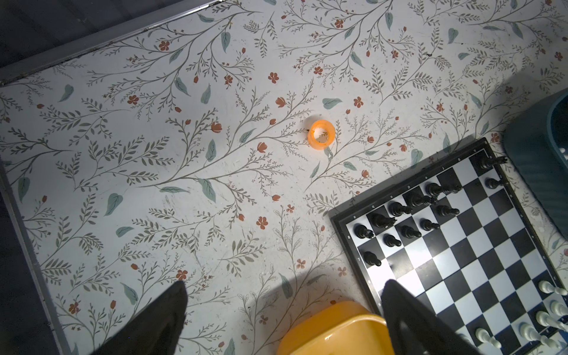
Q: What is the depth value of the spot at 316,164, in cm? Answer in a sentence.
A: From where the picture was taken, the spot at 316,164 is about 30.9 centimetres away.
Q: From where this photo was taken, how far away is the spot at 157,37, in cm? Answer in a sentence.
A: The spot at 157,37 sits 30.9 centimetres from the camera.
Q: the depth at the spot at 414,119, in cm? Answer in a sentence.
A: From the look of it, the spot at 414,119 is 33.0 centimetres from the camera.
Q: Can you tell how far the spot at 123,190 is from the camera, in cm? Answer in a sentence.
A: Measured from the camera, the spot at 123,190 is 28.2 centimetres away.
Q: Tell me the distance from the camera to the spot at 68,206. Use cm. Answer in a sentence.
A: The camera sees the spot at 68,206 at a depth of 27.4 centimetres.
